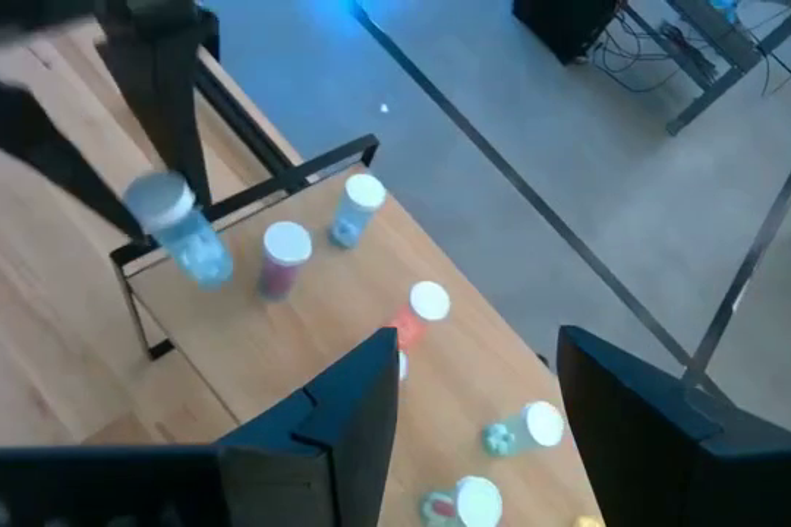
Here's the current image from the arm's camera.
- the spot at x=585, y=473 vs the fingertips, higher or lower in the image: lower
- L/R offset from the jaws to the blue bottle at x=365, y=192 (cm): left 6
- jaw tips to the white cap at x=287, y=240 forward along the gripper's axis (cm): 17
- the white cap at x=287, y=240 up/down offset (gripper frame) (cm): down 3
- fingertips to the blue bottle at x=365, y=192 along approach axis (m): 0.22
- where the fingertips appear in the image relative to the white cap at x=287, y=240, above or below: below
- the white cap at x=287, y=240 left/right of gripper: left
